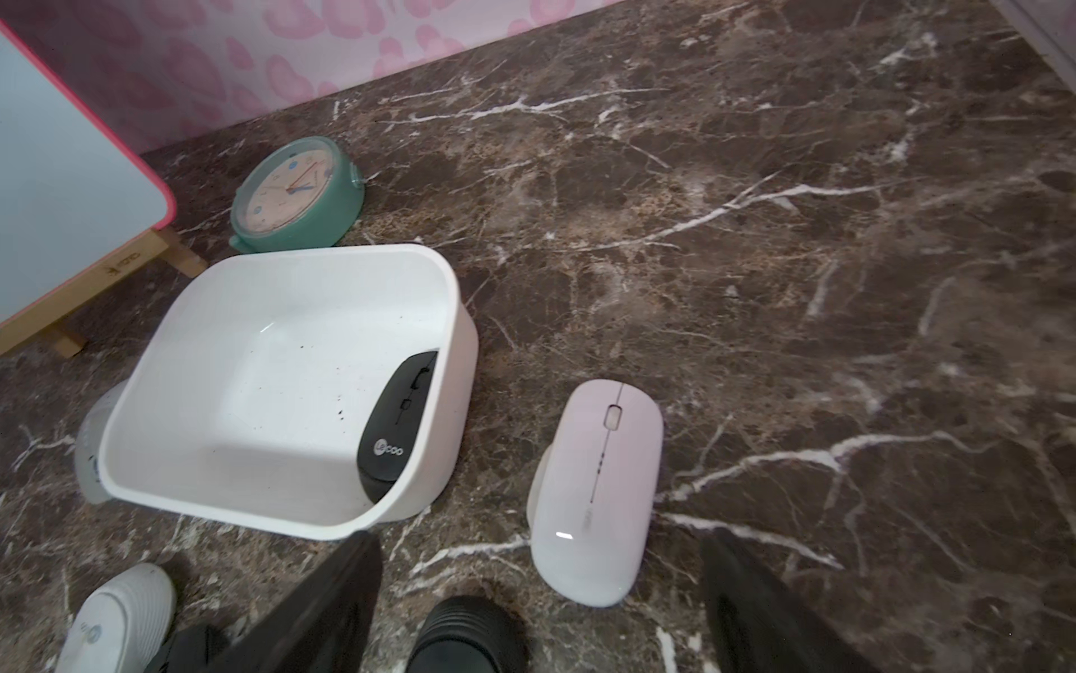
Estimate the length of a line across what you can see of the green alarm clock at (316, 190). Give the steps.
Actual span ≈ 13.2 cm
Edges: (234, 198), (364, 187)
Apparent span = sqrt((364 - 234)^2 + (198 - 187)^2) = 130 px
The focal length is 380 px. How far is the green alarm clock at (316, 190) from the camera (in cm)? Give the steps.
Depth = focal length * actual span / apparent span = 380 * 13.2 / 130 = 38.6 cm
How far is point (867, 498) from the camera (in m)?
0.188
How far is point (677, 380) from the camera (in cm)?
23.5
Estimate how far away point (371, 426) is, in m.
0.242
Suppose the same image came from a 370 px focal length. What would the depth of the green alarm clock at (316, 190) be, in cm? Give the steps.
Depth = focal length * actual span / apparent span = 370 * 13.2 / 130 = 37.6 cm
